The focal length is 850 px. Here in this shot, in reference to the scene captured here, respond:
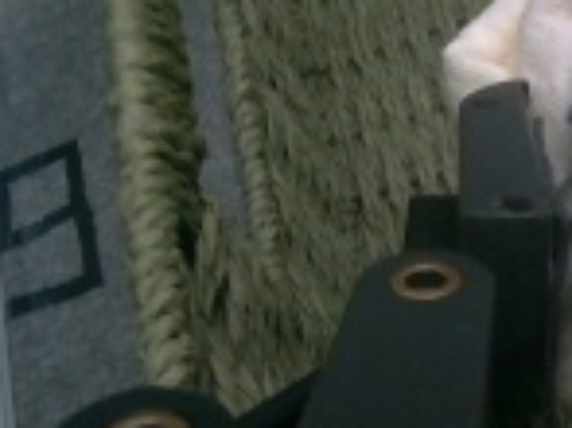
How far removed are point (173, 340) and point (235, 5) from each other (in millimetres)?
98

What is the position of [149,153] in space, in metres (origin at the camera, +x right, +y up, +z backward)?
(-0.018, 0.008, -0.124)

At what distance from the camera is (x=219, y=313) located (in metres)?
0.129

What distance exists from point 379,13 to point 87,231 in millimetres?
848

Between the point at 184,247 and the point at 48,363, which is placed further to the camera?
the point at 48,363

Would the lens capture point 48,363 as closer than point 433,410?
No

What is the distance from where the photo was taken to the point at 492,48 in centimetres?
13.2

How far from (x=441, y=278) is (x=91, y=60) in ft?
3.642

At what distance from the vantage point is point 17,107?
1.156 m

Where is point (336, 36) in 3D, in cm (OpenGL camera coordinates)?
(1.5, 5.3, -25.4)

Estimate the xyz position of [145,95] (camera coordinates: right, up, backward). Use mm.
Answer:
(-19, 17, -128)

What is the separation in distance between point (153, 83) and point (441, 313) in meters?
0.072

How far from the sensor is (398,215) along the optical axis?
8.97 inches

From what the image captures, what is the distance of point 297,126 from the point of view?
214 mm

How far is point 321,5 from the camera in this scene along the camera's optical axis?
0.856 ft

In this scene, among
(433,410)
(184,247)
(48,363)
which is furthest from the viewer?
(48,363)

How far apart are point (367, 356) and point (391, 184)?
167 millimetres

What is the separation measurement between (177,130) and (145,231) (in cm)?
1.8

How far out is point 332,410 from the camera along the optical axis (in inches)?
2.45

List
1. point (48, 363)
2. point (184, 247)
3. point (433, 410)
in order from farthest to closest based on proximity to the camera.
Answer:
point (48, 363) > point (184, 247) > point (433, 410)

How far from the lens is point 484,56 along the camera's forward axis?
0.131 m

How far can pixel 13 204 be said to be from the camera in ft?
3.637
